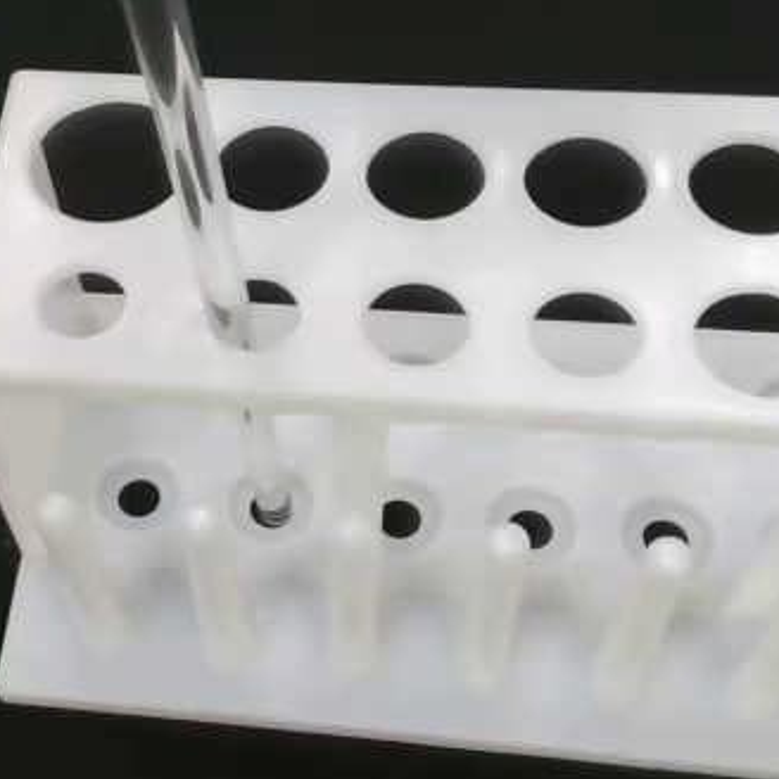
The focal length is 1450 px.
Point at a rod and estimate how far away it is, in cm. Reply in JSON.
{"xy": [165, 51], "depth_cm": 19.8}
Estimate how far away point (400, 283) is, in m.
0.253
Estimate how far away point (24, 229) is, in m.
0.266
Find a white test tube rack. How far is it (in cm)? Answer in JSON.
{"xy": [561, 621], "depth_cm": 30.5}
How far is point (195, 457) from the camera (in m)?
0.332
